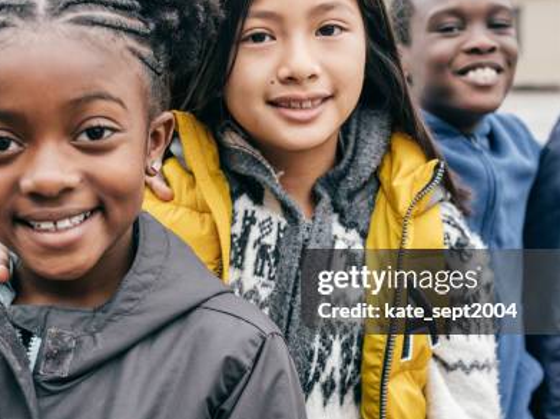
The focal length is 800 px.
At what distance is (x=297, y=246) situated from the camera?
1.70 meters

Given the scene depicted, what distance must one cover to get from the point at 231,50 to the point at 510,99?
17.1 meters

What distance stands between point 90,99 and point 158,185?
1.48 feet

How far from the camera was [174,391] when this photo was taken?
128cm

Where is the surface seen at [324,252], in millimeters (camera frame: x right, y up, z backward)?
(93, -90, -1707)

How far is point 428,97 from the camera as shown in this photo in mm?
2225

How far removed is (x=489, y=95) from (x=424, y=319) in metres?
0.74

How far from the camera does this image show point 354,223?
176cm

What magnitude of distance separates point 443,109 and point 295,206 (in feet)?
2.25

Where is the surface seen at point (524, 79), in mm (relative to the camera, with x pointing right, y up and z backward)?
(6244, 3337, -20994)

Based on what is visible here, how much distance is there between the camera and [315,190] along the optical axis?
1.79 metres

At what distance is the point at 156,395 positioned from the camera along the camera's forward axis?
1.28 m

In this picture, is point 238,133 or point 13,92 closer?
point 13,92

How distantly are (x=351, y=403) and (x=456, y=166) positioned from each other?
2.34 feet

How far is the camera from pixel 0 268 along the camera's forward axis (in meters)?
1.43

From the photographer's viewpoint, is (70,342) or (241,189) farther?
(241,189)

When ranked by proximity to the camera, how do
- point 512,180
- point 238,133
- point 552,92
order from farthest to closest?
1. point 552,92
2. point 512,180
3. point 238,133

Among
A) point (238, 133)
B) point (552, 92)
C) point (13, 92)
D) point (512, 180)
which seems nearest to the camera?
point (13, 92)

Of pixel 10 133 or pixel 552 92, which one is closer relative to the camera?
pixel 10 133

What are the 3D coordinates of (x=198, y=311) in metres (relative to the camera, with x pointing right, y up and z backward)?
(-0.14, -0.17, -1.34)

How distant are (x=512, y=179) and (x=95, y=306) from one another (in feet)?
3.92

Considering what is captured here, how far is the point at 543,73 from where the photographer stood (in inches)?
813

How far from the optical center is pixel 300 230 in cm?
171
